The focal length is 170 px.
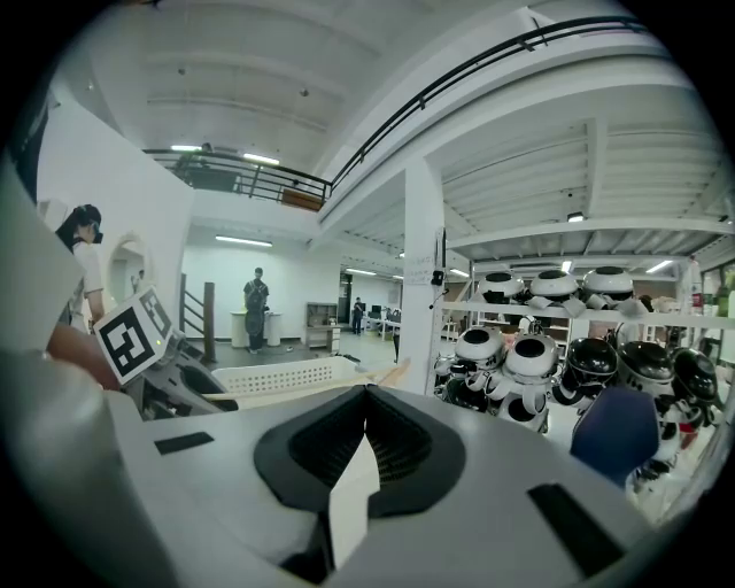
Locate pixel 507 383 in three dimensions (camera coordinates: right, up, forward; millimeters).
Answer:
(738, -476, 719)

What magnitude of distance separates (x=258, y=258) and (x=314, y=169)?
291.7cm

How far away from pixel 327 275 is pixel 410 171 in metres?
3.52

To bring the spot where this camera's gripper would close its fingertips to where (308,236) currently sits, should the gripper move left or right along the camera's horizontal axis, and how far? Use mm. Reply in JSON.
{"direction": "left", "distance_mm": 1160}

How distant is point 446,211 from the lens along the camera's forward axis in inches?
88.15

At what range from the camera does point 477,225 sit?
2641 millimetres

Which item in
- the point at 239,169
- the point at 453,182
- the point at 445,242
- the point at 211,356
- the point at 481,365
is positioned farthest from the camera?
the point at 239,169

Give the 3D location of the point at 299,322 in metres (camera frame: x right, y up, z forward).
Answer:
(-1.717, -0.706, 4.107)

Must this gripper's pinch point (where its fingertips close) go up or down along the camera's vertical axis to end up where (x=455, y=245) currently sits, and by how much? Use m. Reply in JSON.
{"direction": "up", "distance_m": 0.384}

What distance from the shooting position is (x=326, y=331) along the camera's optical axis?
14.749ft

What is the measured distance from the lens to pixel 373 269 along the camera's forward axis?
516.9 centimetres

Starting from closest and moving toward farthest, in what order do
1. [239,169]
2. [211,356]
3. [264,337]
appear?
[211,356]
[239,169]
[264,337]

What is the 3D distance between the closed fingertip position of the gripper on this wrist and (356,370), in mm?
366

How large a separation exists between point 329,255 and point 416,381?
3.92 metres

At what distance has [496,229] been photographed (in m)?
2.61

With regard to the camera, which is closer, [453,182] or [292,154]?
[453,182]

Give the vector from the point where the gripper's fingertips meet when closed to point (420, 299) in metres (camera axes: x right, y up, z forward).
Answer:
(0.382, 0.014, 1.102)

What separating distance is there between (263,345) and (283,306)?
1014 millimetres

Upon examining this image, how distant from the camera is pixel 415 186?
126.5 centimetres

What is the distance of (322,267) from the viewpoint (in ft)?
14.34

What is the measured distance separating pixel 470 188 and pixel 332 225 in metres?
2.04

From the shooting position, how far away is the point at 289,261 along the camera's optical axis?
3.94 metres

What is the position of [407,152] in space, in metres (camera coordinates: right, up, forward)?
(0.349, 1.280, 1.294)

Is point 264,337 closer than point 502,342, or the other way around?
point 502,342

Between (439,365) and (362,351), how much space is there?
3653mm

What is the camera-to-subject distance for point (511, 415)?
28.59 inches

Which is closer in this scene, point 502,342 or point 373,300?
point 502,342
